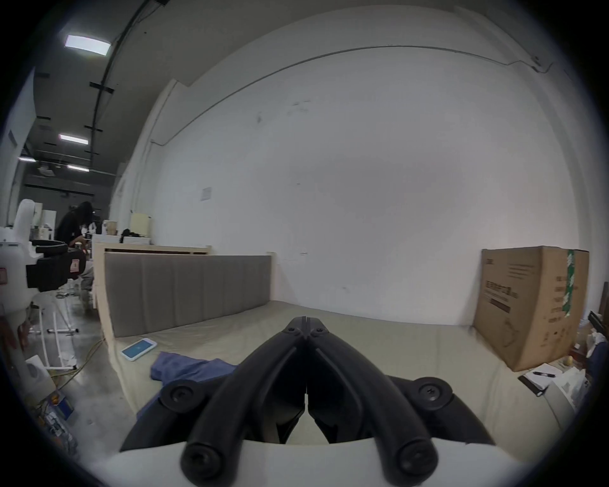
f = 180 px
From where the camera stands, is the spot at x=175, y=352 or the spot at x=227, y=235 closer?
[A] the spot at x=175, y=352
[B] the spot at x=227, y=235
Answer:
A
From where the camera stands, is the spot at x=396, y=256 or the spot at x=170, y=193 closer?
[A] the spot at x=170, y=193
[B] the spot at x=396, y=256
Answer:
B
From where the camera stands, is the spot at x=316, y=291 or the spot at x=258, y=359 closer?
[A] the spot at x=258, y=359
[B] the spot at x=316, y=291
Answer:
A
Work out how far the spot at x=397, y=242 is from the camera's viewpoint.
[A] 150 mm
[B] 549 mm
[C] 1051 mm
[D] 287 mm
Answer:
C
Estimate the true distance between the spot at x=227, y=235 and the spot at x=170, y=193.
[A] 957 mm
[B] 4417 mm
[C] 2056 mm
Answer:
C
How far off is the spot at x=175, y=352 from the spot at x=316, y=291?
[A] 478 mm
[B] 990 mm
Answer:
B
What's the distance between the spot at x=258, y=359 and the spot at x=397, y=242?
[A] 2402 mm
[B] 1165 mm
Answer:
B
